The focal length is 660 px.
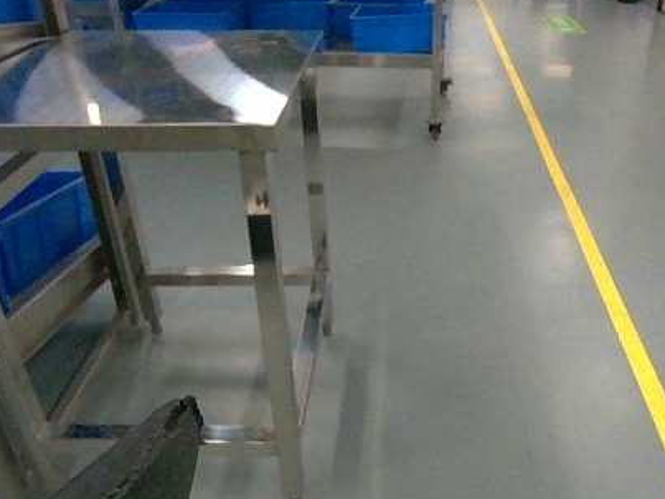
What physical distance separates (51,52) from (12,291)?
1.708ft

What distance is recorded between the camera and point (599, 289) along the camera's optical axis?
1.93m

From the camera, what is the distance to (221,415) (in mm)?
1550

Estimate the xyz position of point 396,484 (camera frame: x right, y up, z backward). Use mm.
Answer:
(131, -479, -1333)

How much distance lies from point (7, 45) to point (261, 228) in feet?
2.29

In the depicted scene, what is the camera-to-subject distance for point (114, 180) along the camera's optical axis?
63.87 inches

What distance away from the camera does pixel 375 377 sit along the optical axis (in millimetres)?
1637

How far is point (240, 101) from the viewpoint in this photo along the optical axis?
38.86 inches

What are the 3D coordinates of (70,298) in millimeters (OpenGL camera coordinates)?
(-605, -114, -1609)

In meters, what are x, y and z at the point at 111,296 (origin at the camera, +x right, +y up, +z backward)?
(-0.636, -0.138, -1.997)

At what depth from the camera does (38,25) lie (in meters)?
1.46

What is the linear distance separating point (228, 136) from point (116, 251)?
909 millimetres

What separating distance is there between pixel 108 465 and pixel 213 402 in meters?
1.57

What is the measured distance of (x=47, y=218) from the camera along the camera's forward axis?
1618mm

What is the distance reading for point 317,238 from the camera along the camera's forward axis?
164.7cm

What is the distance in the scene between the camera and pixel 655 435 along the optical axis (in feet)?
4.61
